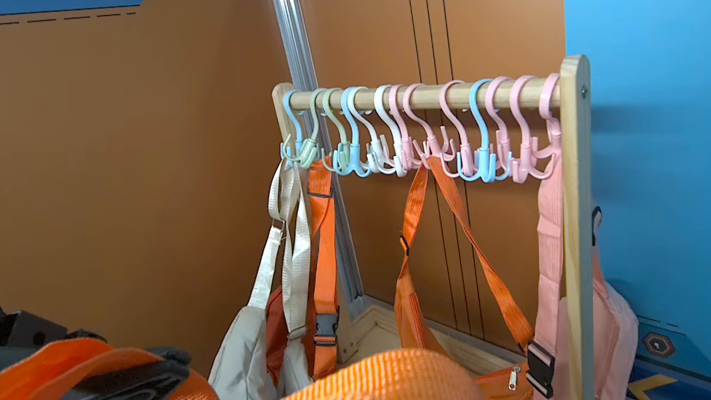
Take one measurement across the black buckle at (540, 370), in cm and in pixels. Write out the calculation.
Physical size ≈ 6.4 cm
Opposite edges: (540, 345), (540, 393)
Size in the image = 393 - 345 = 48 px
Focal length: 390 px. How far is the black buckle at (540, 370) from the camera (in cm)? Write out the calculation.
Depth = focal length × physical size / size in the image = 390 × 6.4 / 48 = 52.0 cm
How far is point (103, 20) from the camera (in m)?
0.651
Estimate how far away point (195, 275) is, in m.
0.805
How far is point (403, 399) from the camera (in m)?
0.084
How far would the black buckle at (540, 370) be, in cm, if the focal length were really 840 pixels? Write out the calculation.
Depth = focal length × physical size / size in the image = 840 × 6.4 / 48 = 112.0 cm
